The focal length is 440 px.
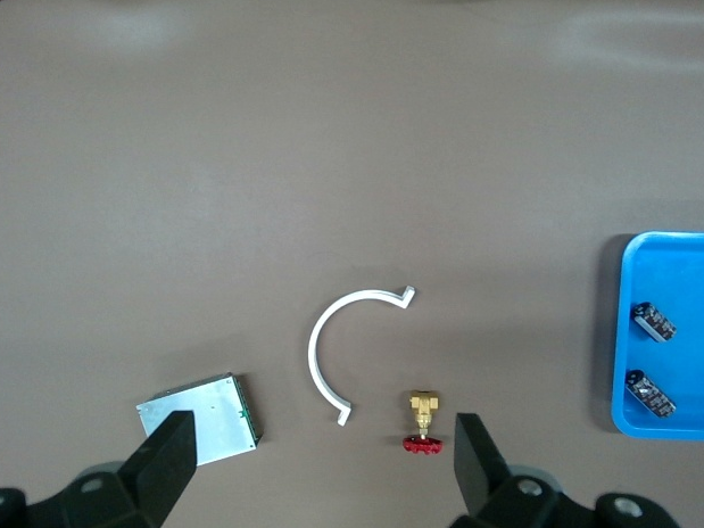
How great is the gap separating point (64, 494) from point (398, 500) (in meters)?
0.57

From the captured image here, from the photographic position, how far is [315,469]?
591 mm

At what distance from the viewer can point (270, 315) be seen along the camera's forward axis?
1.908ft

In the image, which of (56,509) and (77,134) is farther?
(77,134)

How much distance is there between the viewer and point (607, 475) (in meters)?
0.59

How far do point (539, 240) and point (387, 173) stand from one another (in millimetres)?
217

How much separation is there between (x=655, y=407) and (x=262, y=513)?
536 millimetres

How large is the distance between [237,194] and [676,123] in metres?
0.57

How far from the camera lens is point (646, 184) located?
56.7 cm

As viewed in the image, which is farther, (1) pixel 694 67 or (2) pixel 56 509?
(1) pixel 694 67

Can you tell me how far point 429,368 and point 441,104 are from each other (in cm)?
34.3

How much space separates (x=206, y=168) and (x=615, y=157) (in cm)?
53.0

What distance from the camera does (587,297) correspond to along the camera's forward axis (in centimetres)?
57.5

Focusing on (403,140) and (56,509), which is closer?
(56,509)

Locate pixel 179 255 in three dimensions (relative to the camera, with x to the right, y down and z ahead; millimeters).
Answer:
(-227, -11, 579)

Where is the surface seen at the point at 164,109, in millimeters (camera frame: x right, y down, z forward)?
(-243, -200, 571)

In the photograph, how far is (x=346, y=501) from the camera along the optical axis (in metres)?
0.59

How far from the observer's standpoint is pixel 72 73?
0.57m

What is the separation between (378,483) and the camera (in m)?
0.59

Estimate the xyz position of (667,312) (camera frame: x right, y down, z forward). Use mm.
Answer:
(414, 64, 572)

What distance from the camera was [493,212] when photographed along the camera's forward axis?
57.1cm
